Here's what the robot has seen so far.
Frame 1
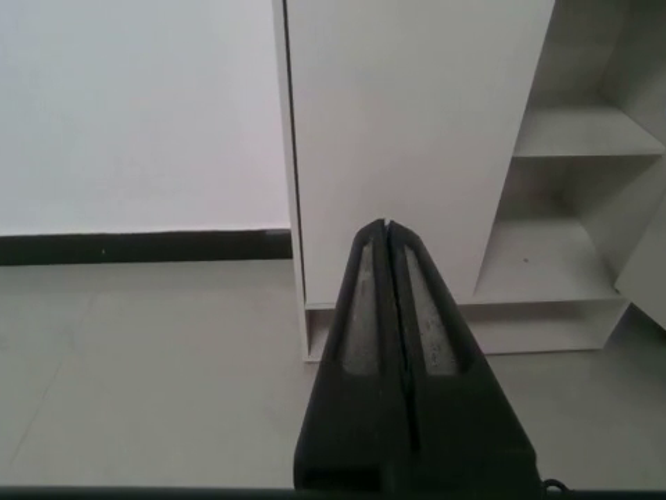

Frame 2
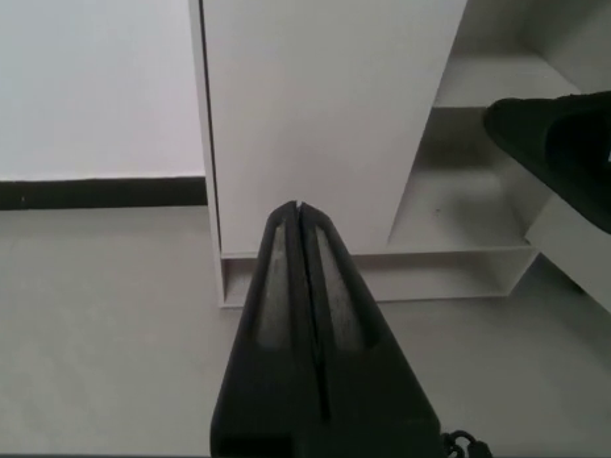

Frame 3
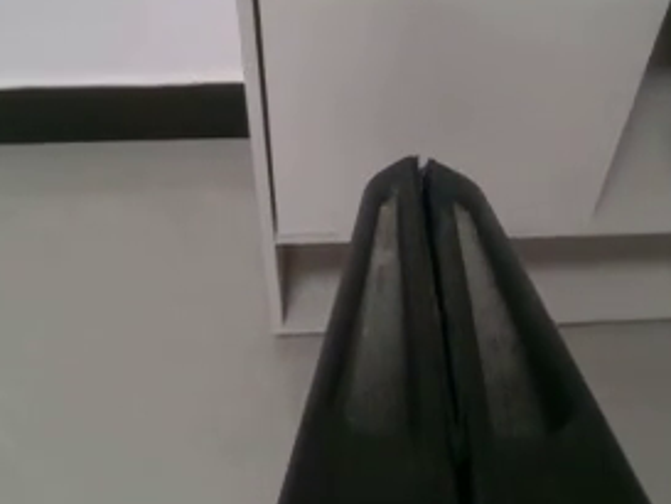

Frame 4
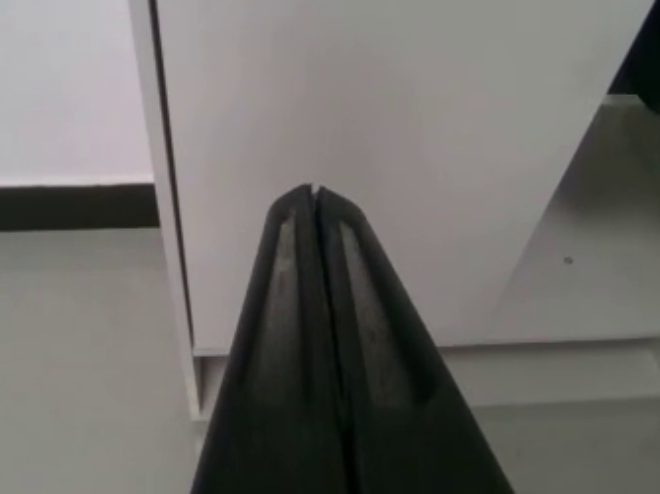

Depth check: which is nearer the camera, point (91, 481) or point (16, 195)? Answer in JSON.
{"value": "point (91, 481)"}
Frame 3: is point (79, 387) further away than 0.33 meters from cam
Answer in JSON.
{"value": true}
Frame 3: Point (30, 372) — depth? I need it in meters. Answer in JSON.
{"value_m": 0.623}
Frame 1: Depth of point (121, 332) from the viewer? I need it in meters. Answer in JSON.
{"value_m": 0.695}
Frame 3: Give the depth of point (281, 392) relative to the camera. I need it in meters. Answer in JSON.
{"value_m": 0.617}
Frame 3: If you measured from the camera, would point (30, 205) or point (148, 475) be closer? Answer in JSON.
{"value": "point (148, 475)"}
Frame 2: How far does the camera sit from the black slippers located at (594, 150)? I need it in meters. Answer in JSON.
{"value_m": 0.339}
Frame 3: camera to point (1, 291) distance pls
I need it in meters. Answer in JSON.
{"value_m": 0.662}
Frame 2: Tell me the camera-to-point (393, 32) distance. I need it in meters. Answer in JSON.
{"value_m": 0.376}
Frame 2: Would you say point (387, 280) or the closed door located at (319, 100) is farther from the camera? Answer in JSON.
{"value": "point (387, 280)"}
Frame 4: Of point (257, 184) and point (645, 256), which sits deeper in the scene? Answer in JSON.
{"value": "point (645, 256)"}
